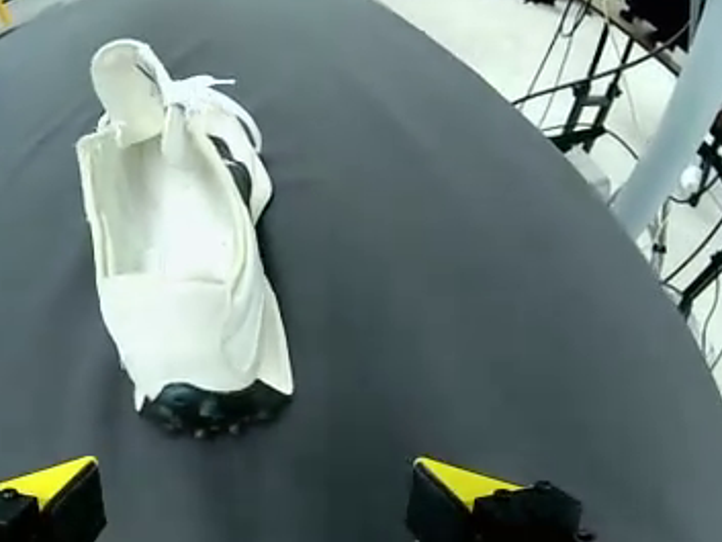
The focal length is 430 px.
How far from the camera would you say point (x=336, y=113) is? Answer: Approximately 38.2 cm
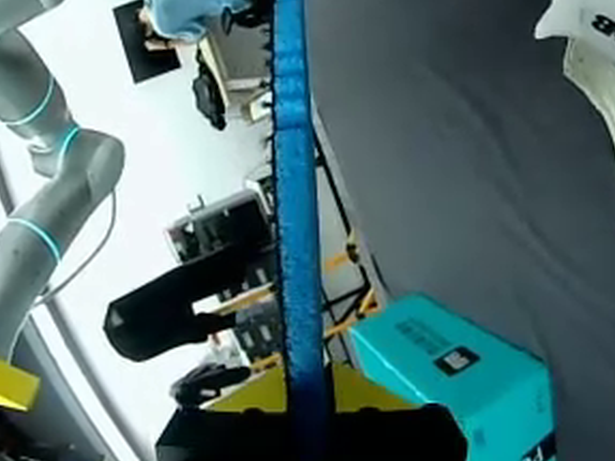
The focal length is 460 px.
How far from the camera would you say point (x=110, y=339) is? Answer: Approximately 218.8 cm
